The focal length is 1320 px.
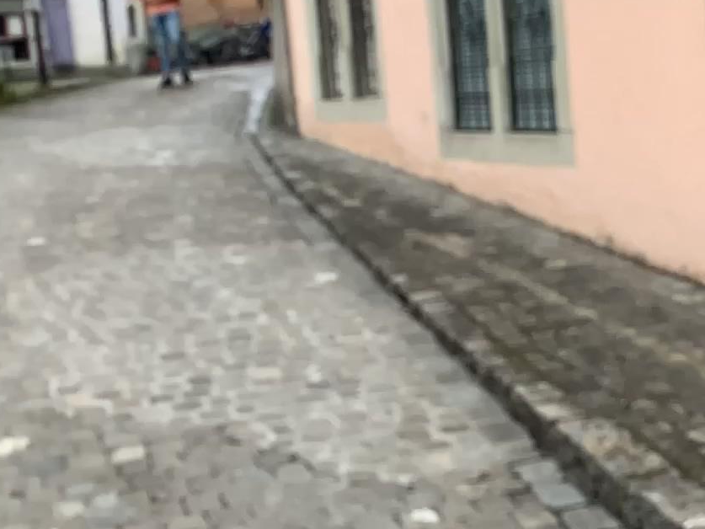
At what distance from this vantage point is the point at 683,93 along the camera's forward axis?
4686 mm

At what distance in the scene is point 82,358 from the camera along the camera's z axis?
4.50m

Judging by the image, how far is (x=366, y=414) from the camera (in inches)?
152

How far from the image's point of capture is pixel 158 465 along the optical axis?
3565mm

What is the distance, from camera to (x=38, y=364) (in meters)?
4.45

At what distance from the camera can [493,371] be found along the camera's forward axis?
4.02m
